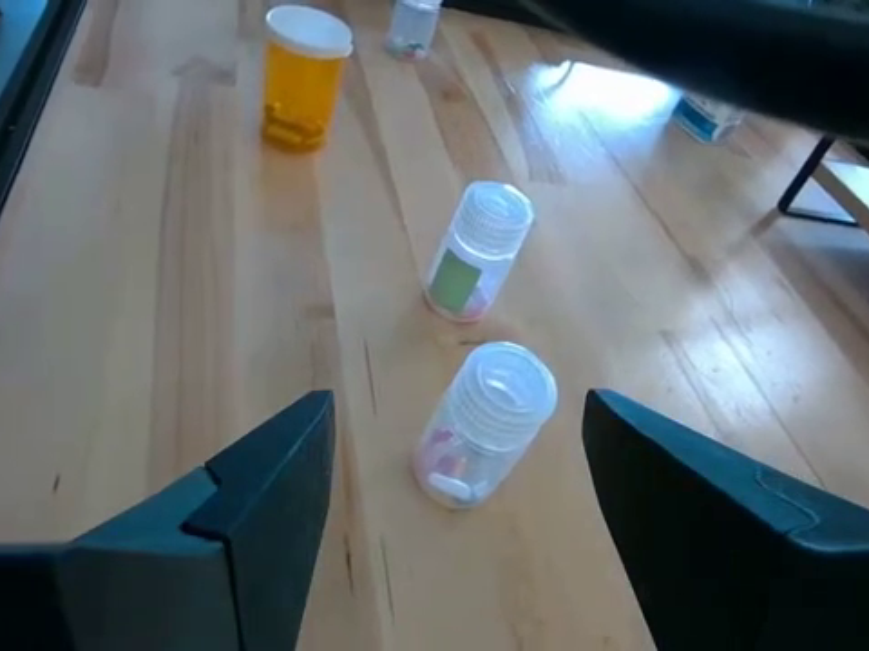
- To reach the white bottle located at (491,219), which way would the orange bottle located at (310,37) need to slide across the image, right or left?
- Right
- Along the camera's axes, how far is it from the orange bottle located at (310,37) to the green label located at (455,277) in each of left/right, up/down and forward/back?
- 7.5 cm right, 13.1 cm down and 3.8 cm back
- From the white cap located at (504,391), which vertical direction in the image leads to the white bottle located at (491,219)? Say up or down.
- Up
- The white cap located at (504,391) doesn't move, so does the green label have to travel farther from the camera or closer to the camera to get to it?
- Closer
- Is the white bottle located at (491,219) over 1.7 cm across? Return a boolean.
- True
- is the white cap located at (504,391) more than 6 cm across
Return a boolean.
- False
